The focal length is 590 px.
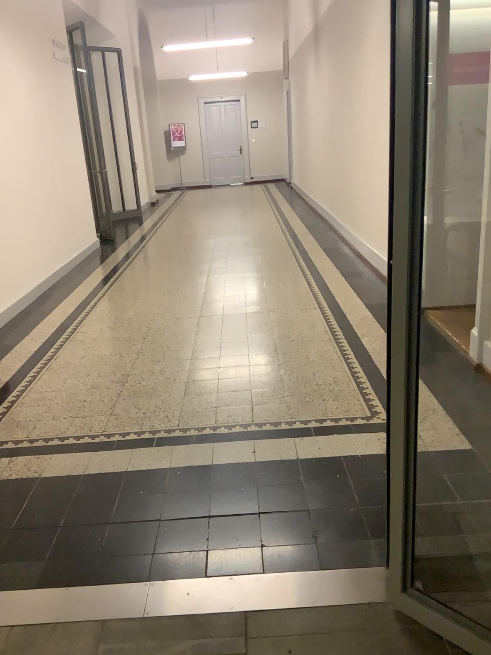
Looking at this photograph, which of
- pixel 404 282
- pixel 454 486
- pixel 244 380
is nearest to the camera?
pixel 404 282

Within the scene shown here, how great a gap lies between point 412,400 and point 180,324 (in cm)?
329

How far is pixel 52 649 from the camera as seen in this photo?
5.85 ft

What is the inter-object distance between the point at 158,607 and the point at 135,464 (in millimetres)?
942

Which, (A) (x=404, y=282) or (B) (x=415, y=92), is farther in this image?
(A) (x=404, y=282)

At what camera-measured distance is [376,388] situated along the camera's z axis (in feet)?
11.2

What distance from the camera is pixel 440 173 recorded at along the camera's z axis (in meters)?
4.48

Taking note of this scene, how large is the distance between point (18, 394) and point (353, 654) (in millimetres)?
2653

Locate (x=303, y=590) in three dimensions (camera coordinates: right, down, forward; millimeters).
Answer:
(190, 860, 1945)

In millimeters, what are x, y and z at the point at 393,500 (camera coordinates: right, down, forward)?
(428, 503, 1729)

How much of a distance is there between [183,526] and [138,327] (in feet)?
8.65

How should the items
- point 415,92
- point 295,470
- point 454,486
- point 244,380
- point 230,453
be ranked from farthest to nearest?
point 244,380 > point 230,453 > point 295,470 > point 454,486 > point 415,92

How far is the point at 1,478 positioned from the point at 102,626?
1150mm

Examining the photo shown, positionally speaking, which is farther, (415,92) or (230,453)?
(230,453)

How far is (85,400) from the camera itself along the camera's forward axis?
349cm

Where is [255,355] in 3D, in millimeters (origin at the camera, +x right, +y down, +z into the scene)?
(71, 189, 4014)

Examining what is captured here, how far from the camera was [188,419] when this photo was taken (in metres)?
3.17

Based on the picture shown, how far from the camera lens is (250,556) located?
6.95ft

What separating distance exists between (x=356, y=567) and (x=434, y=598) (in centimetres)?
27

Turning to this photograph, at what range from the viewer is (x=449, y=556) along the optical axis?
183 centimetres

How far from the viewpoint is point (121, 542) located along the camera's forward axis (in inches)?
87.6

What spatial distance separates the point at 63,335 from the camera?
15.6 ft

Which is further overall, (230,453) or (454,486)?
(230,453)
